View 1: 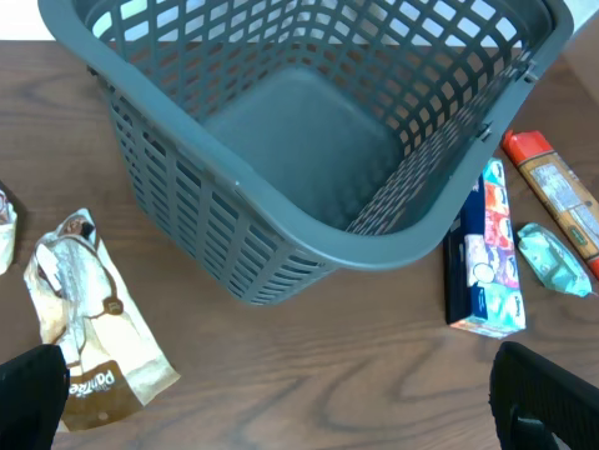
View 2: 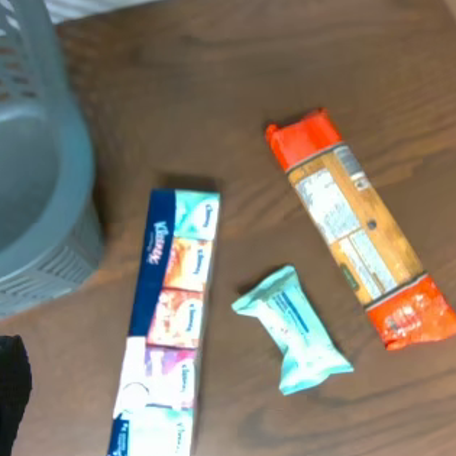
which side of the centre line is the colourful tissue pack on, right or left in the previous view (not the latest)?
right
